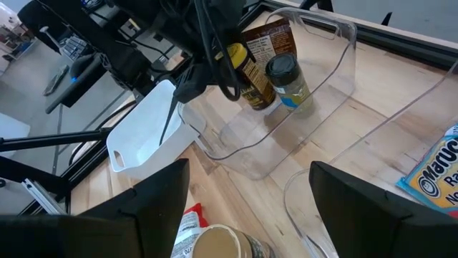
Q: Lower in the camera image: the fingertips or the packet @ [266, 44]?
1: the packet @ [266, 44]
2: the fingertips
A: 2
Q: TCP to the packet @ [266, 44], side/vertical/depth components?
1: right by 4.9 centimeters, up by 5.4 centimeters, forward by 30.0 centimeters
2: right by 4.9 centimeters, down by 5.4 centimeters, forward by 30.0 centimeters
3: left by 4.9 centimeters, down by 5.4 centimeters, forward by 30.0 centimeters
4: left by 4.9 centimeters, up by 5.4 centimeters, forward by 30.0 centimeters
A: 1
